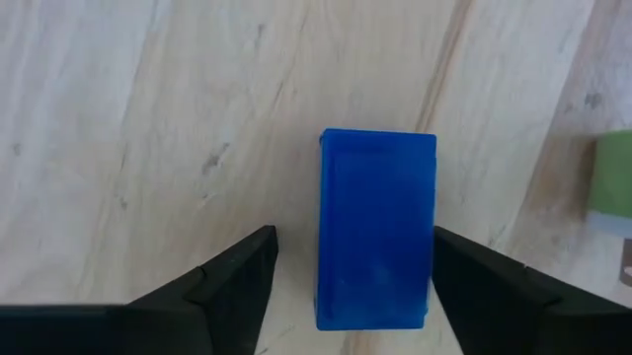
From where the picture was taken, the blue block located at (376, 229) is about 9.1 centimeters away.
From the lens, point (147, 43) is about 10.0 centimeters away.
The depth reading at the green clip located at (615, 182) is 10.4 centimeters.
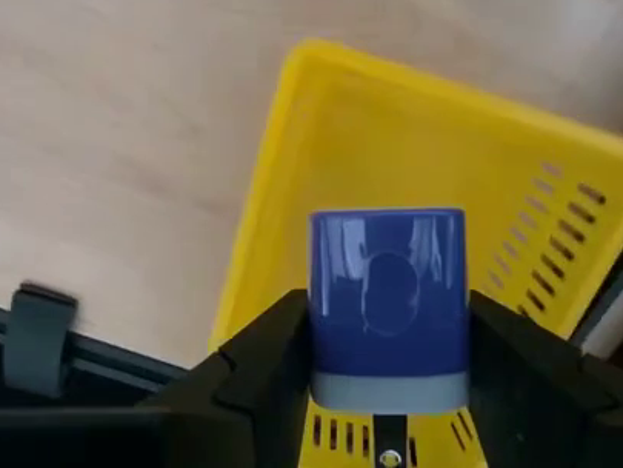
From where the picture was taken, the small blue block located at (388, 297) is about 8.3 centimeters away.
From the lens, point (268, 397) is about 6.6 centimeters away.
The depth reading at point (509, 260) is 19.1 centimeters.
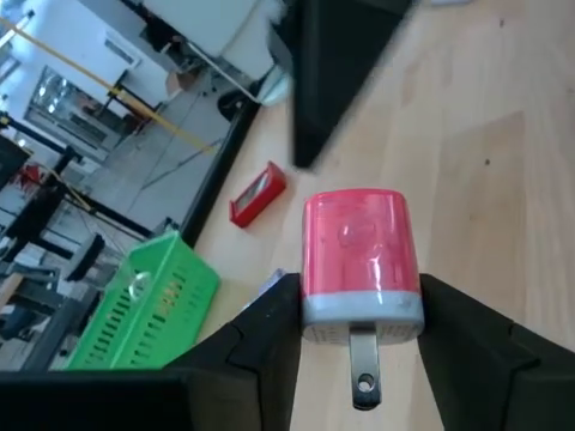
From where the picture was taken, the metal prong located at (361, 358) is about 8.5 centimeters away.
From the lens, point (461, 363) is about 7.3 centimeters away.
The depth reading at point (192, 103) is 525.5 centimeters.
